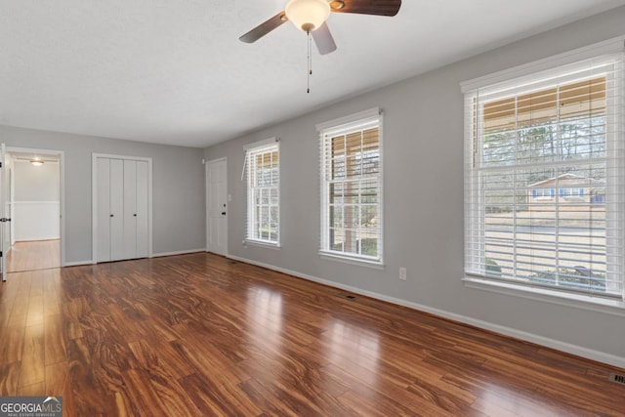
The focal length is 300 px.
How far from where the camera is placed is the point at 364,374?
2.03 m

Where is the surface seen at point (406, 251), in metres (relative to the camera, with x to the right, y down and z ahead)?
(1.04, 0.48, 3.32)

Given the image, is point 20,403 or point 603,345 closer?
point 20,403

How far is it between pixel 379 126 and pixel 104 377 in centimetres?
342

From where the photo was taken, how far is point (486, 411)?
167 cm

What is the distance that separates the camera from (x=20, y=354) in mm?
2266

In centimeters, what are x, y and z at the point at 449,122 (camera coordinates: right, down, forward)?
(136, -85, 297)

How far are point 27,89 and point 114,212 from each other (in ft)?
10.3

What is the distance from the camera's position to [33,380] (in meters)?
1.94

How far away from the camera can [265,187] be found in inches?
213

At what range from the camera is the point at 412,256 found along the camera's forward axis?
3271mm

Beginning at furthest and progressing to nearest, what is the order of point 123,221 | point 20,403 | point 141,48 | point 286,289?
point 123,221 → point 286,289 → point 141,48 → point 20,403

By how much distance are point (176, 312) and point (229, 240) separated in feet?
10.7

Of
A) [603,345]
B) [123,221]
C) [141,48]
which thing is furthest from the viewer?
[123,221]

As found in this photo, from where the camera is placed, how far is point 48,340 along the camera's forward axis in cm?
252

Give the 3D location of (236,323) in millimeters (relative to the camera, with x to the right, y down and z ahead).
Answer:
(-733, 1116, 2906)

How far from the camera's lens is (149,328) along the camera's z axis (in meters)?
2.78

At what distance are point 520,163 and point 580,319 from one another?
128 centimetres

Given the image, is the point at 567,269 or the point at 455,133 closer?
the point at 567,269

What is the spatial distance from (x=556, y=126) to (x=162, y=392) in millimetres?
3422

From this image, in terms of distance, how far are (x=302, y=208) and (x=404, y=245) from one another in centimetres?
179

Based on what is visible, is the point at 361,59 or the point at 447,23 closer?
the point at 447,23

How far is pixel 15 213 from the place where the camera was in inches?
347
